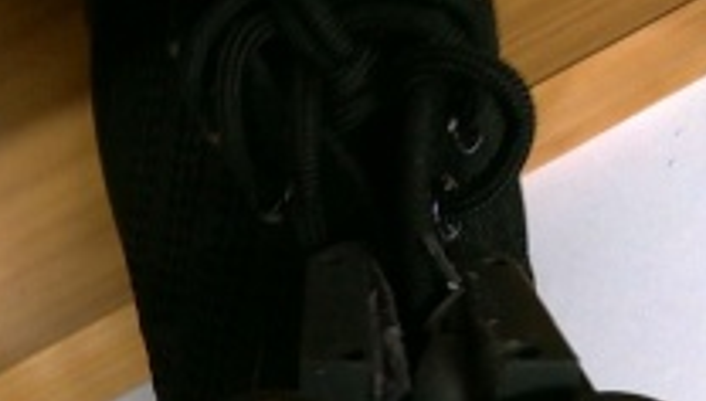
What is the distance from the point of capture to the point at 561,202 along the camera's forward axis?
0.21 metres

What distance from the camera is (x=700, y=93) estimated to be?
221 mm

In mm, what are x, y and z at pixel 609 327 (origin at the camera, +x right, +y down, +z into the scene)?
(72, 36, 205)

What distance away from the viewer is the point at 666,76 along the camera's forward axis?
0.21 meters

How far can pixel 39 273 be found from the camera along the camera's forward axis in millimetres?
200

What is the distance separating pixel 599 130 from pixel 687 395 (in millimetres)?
78

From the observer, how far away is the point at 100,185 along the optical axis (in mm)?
207

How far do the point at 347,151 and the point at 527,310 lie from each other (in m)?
0.05

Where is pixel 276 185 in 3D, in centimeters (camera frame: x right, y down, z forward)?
(-1.4, -0.3, 13.8)

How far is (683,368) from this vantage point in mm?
203

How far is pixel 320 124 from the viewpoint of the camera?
132mm

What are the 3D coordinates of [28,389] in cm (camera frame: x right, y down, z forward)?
(-8.5, 4.9, 18.8)

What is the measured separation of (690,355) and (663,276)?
0.02 metres

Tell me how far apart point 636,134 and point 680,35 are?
0.03 m

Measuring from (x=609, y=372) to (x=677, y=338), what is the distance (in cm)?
2.2

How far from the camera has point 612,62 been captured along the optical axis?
21.2 cm

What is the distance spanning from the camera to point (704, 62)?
21.7 centimetres
